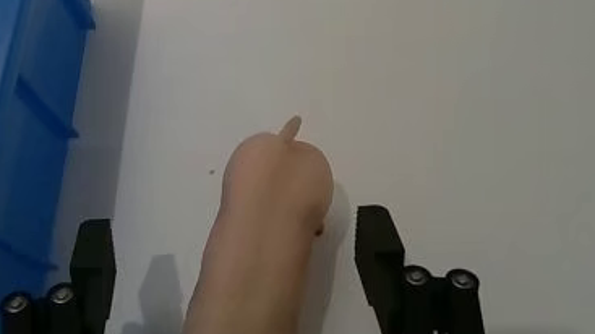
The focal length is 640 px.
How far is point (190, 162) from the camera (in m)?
0.227
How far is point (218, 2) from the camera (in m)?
0.259
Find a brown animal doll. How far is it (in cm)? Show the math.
Location: (278, 182)
Edge pixels: (211, 235), (309, 257)
Apparent span = √((309 - 211)² + (257 - 235)²) = 100 px
Physical span ≈ 2.7 cm
Distance = focal length · physical span / apparent span = 640 · 2.7 / 100 = 17.3 cm
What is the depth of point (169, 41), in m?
0.253
